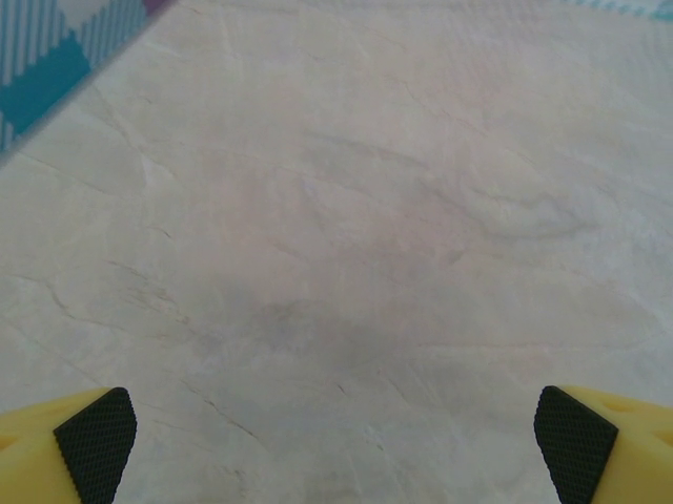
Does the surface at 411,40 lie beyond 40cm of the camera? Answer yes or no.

no

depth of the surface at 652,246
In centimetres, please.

about 21.9cm

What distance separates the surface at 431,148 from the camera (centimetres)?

about 25.2cm

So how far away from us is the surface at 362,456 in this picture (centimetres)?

about 16.3cm

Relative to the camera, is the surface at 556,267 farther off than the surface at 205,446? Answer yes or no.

yes

